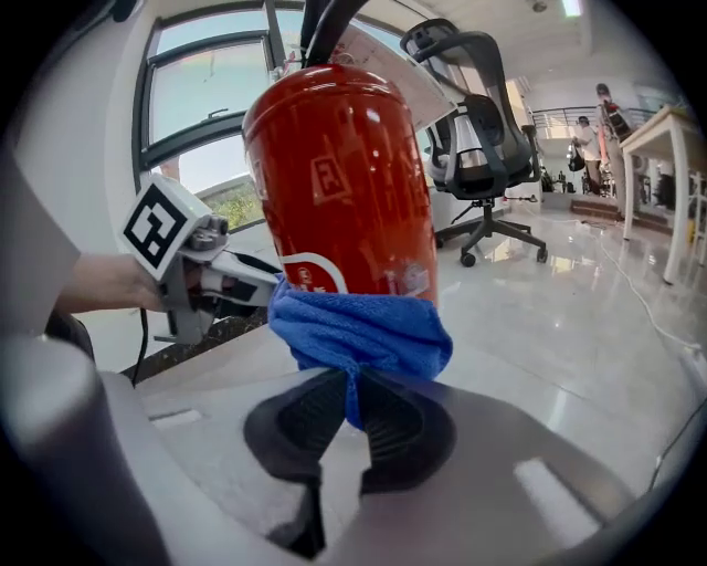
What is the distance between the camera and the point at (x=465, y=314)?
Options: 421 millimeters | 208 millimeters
421 millimeters

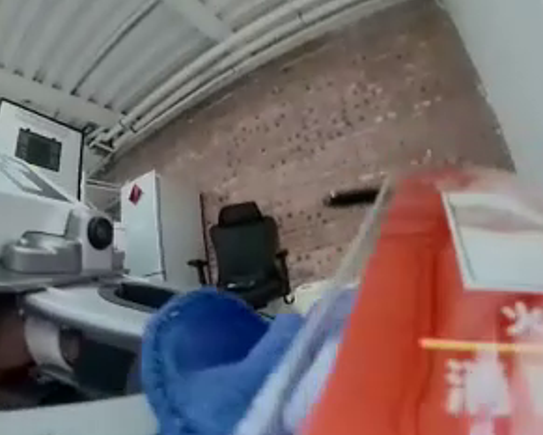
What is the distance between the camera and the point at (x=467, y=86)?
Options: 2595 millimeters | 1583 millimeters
1583 millimeters

